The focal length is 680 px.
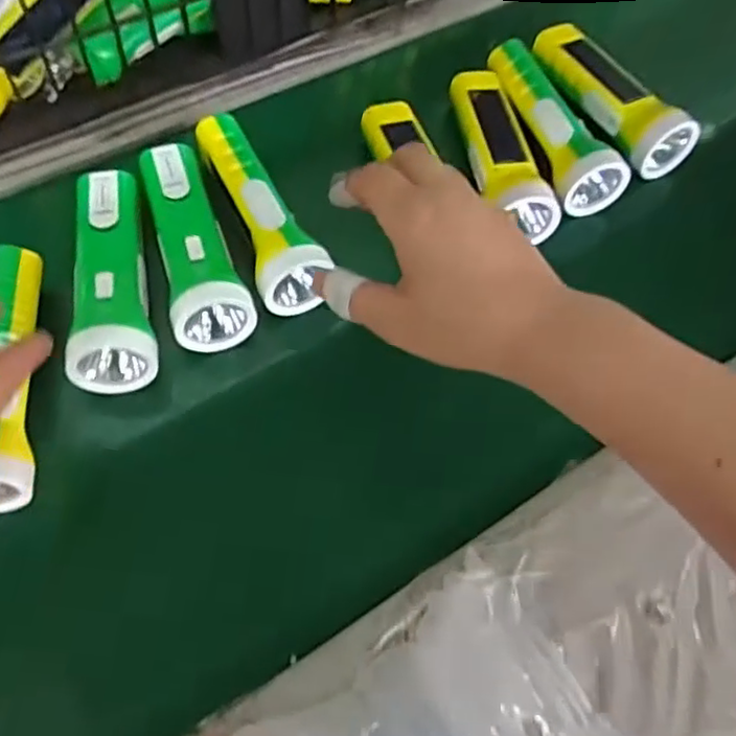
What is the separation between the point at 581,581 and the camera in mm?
392

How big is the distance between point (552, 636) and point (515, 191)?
29.9 cm

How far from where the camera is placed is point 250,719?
0.346m

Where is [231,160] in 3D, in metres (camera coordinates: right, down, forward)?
(-0.099, -0.151, 0.490)

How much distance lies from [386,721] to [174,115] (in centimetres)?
47.6

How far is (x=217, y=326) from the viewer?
44.2 centimetres

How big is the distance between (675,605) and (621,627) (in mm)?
35

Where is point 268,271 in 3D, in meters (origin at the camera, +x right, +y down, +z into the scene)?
(-0.066, -0.064, 0.444)

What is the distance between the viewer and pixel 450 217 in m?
0.303

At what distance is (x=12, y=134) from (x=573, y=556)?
50.9cm

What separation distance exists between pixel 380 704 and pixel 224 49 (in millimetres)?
518

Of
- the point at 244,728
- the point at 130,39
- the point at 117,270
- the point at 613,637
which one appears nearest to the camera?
the point at 244,728

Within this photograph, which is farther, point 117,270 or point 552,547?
point 117,270

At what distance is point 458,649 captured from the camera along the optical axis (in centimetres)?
36.7

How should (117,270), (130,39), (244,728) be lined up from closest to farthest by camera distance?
(244,728) → (117,270) → (130,39)

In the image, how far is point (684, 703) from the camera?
36.2 centimetres

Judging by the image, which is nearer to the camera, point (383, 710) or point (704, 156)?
point (383, 710)

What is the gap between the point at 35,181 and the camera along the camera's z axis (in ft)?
1.749

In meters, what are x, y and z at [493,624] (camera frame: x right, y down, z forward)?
(0.070, 0.142, 0.374)

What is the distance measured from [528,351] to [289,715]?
225mm

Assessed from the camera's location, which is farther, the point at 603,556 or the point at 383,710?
the point at 603,556

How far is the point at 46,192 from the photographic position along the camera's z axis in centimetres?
54.0

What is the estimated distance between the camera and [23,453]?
0.384 metres
